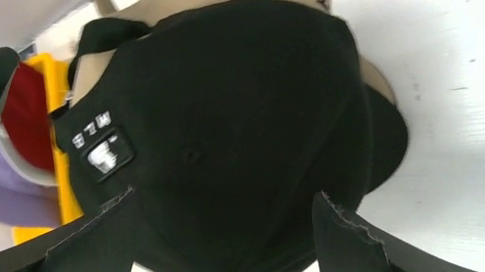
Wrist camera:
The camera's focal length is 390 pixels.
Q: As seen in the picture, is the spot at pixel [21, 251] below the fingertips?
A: Yes.
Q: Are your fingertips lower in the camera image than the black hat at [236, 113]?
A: Yes.
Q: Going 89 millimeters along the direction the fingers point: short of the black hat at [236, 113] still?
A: No.
